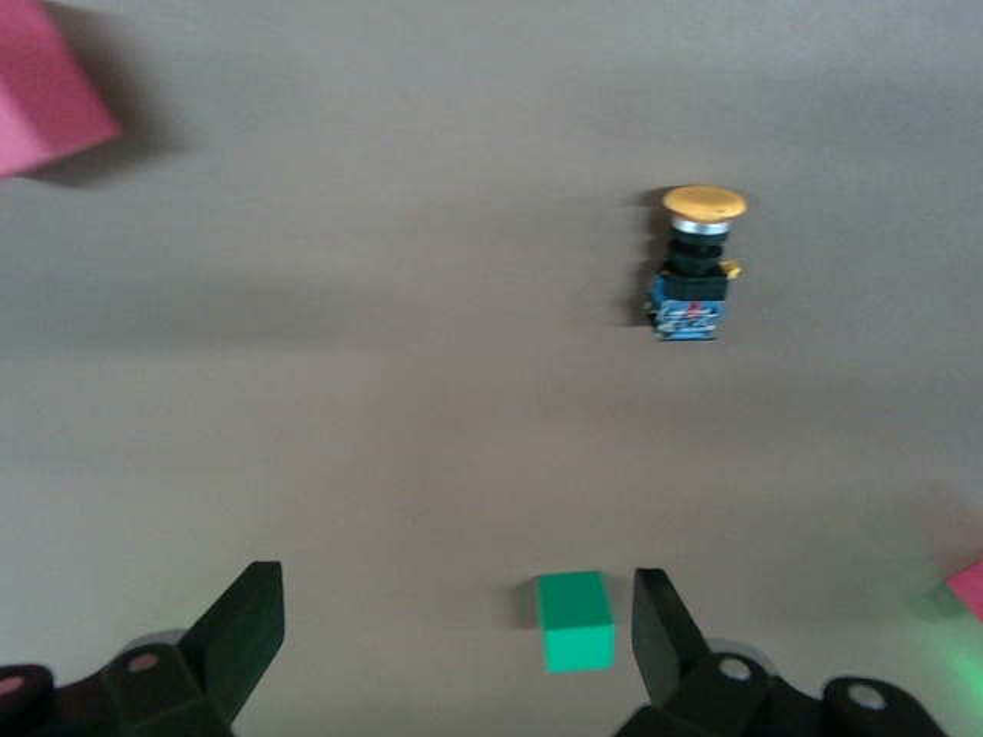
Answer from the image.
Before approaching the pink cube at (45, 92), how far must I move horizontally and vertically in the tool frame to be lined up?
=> Shift 17.6 cm to the left and 17.1 cm up.
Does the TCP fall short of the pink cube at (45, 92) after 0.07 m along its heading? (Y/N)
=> Y
